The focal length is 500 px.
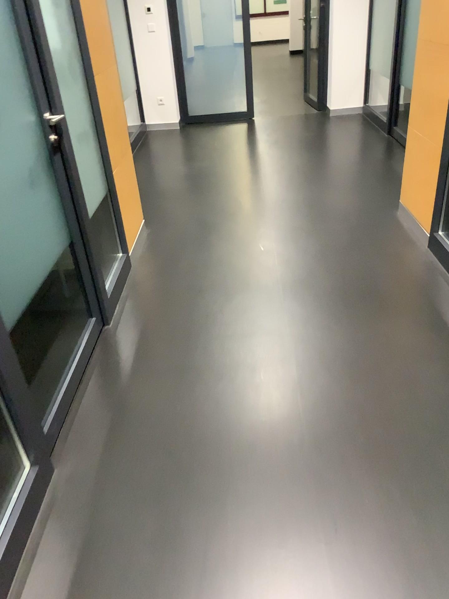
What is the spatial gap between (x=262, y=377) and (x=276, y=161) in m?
3.02

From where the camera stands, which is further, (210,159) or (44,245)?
(210,159)

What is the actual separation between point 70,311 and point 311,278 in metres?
1.32

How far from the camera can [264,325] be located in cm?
239

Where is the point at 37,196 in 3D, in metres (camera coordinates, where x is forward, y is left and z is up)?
(1.85, 0.69, 0.36)

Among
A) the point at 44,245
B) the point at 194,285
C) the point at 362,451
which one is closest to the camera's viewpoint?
the point at 362,451

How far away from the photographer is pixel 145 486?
1.64m

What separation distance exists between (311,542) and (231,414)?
58 centimetres

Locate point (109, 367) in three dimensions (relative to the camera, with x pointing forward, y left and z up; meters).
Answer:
(2.23, 0.51, -0.33)

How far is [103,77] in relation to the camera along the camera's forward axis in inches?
107

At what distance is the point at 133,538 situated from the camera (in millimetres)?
1485

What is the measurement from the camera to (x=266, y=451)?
1.73 meters

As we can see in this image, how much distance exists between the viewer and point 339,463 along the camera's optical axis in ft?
5.44

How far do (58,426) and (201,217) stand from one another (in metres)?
2.17

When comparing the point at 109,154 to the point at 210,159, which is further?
the point at 210,159

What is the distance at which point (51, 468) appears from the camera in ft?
5.52

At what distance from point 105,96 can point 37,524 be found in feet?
7.40

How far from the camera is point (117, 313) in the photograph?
2604 mm

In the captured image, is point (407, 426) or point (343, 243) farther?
point (343, 243)

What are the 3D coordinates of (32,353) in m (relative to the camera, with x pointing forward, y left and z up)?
(2.32, 0.89, -0.28)

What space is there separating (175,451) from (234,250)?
1627mm

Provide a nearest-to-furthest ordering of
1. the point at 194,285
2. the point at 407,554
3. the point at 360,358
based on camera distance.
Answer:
the point at 407,554
the point at 360,358
the point at 194,285

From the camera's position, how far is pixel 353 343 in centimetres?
221
